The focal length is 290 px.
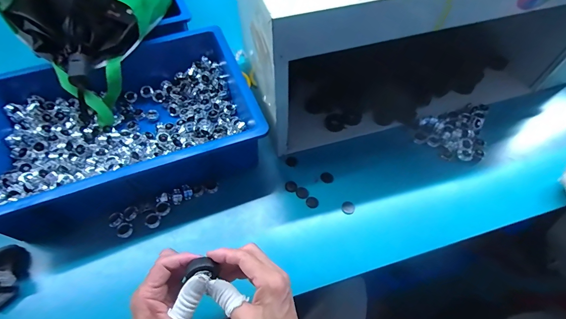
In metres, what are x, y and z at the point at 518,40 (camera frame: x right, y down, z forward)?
(0.445, -0.224, 0.571)

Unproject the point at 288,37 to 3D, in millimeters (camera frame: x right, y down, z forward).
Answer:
(6, -148, 359)

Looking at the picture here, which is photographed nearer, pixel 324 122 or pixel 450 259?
pixel 324 122

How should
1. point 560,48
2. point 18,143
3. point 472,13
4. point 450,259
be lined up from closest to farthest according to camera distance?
point 472,13
point 18,143
point 560,48
point 450,259

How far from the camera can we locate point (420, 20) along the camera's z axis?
0.398 meters

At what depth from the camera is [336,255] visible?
0.459 m

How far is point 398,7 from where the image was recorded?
0.375 meters

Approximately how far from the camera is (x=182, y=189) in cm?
49.6

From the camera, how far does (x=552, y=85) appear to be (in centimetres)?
64.5

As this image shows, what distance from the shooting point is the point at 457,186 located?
20.64 inches

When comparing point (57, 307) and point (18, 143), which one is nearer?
point (57, 307)

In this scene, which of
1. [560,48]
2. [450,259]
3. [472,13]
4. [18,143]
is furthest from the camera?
[450,259]

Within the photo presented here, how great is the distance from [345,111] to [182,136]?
32.6 cm

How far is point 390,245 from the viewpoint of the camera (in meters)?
0.463

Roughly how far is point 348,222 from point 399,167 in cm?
15.3

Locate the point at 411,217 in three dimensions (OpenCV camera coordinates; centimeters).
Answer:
(21.2, 9.5, 48.9)

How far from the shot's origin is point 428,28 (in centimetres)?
41.0

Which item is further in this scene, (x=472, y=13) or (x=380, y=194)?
(x=380, y=194)

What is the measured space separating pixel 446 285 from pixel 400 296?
14.5 centimetres

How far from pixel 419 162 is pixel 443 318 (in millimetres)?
658

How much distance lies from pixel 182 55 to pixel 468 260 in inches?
38.85

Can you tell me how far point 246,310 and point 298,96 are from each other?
0.417 meters

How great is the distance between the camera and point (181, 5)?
2.158 ft
